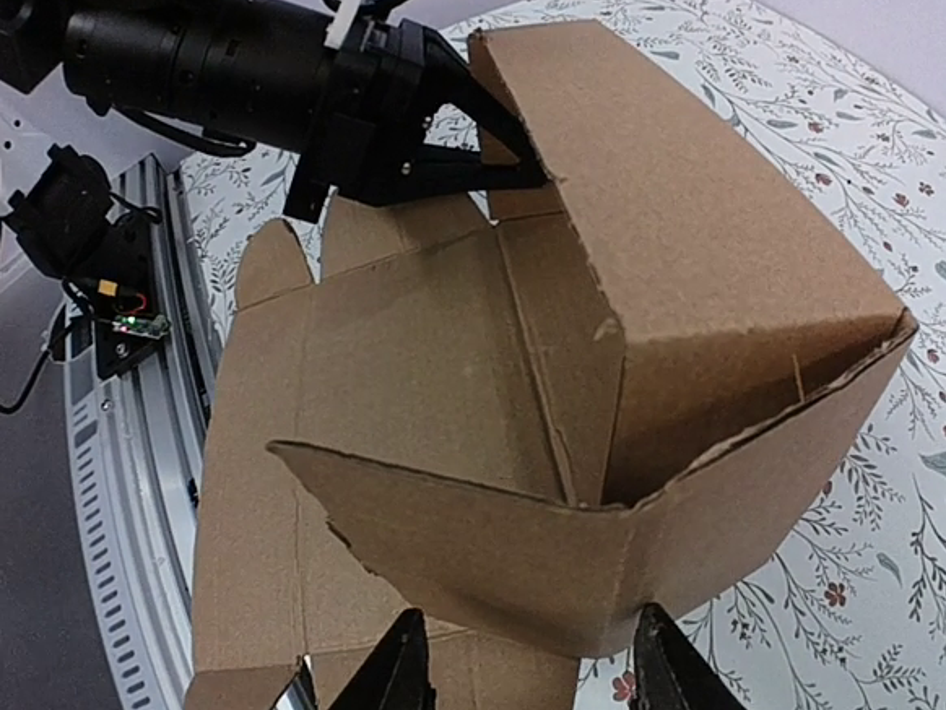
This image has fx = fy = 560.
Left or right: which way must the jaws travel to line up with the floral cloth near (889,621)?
Right.
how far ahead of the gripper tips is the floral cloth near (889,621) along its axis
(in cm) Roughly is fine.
Approximately 9 cm.
